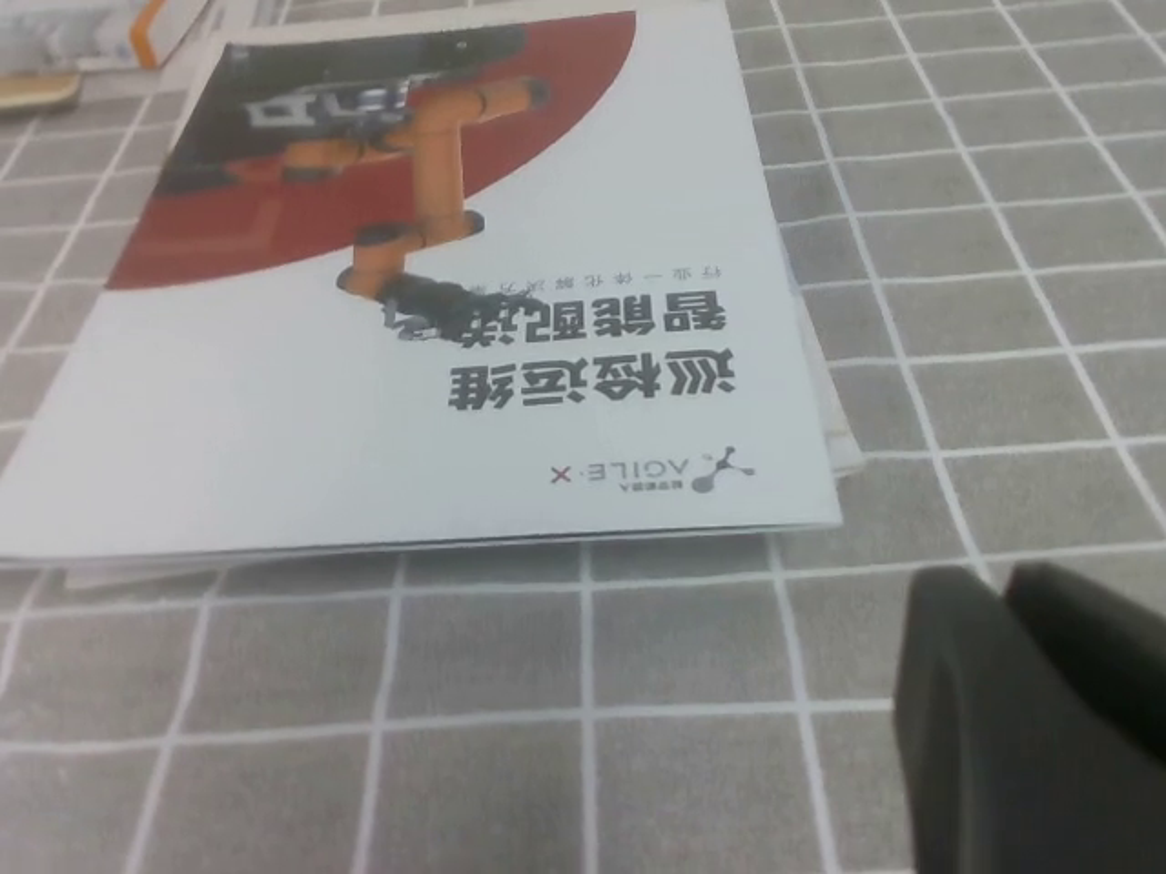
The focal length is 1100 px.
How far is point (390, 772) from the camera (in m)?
0.240
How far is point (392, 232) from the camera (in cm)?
35.8
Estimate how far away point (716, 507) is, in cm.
26.3
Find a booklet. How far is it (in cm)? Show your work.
Pixel: (421, 365)
Edges: (106, 291), (784, 258)
Apparent size = sqrt((784 - 106)^2 + (291 - 258)^2) = 679 px
Real size ≈ 20.9 cm
Distance = focal length * real size / apparent size = 1100 * 20.9 / 679 = 33.9 cm
